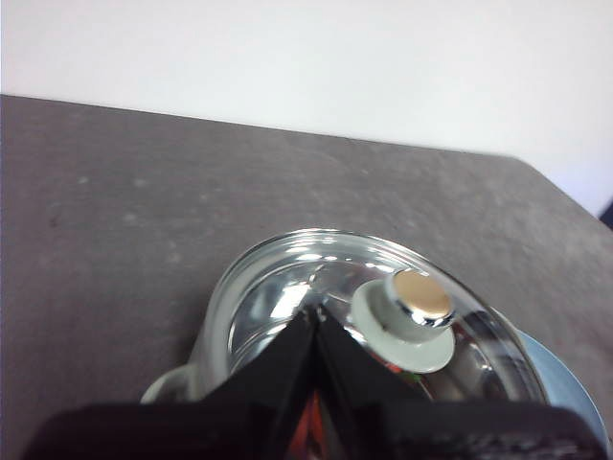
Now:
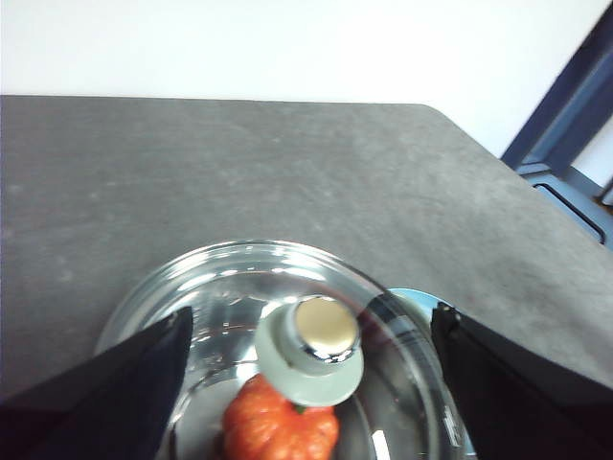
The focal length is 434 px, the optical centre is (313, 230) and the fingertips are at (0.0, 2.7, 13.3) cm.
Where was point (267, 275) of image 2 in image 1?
[360, 268]
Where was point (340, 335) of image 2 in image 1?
[436, 305]
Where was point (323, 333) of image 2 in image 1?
[419, 299]
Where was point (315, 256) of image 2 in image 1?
[407, 256]
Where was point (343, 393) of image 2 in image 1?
[433, 362]
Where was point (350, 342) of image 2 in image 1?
[445, 313]
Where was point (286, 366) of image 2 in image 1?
[381, 329]
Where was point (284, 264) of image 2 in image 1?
[377, 260]
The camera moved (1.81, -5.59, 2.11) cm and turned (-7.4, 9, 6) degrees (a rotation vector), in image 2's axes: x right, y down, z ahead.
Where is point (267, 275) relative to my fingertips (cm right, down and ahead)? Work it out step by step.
Same point in image 1: (360, 268)
Lens distortion: small
With the camera's turn undone = (360, 268) rotated by (7.4, -9, -6) degrees = (292, 210)
Shift in y = 210 − 275 = -65 px
Pixels from centre = 210 − 230 = -20 px
Depth = (focal length × move down − pixels from centre × move ahead) / shift = (434 × (-5.59) − (-20) × 2.11) / (-65) = (-2426.06 − (-42.2)) / (-65) = -2383.86 / (-65) = 36.7 cm
Right of the camera = (x − centre x) × depth / focal length = (267 − 313) × 36.7 / 434 = -3.9 cm
Down from the camera = (y − centre y) × depth / focal length = (275 − 230) × 36.7 / 434 = 3.8 cm
From the fingertips = (right, down, depth) − fingertips = (-3.9, 3.8, 36.7) − (0.0, 2.7, 13.3) = (-3.9, 1.1, 23.4) cm
Between the fingers? no
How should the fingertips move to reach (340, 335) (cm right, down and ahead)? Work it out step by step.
Same point in image 1: (436, 305)
Lens distortion: small
With the camera's turn undone = (436, 305) rotated by (7.4, -9, -6) degrees = (368, 238)
Shift in y = 238 − 335 = -97 px
Pixels from centre = 238 − 230 = 8 px
Depth = (focal length × move down − pixels from centre × move ahead) / shift = (434 × (-5.59) − 8 × 2.11) / (-97) = (-2426.06 − 16.88) / (-97) = -2442.94 / (-97) = 25.2 cm
Right of the camera = (x − centre x) × depth / focal length = (340 − 313) × 25.2 / 434 = 1.6 cm
Down from the camera = (y − centre y) × depth / focal length = (335 − 230) × 25.2 / 434 = 6.1 cm
From the fingertips = (right, down, depth) − fingertips = (1.6, 6.1, 25.2) − (0.0, 2.7, 13.3) = (1.6, 3.4, 11.9) cm
Between the fingers? no
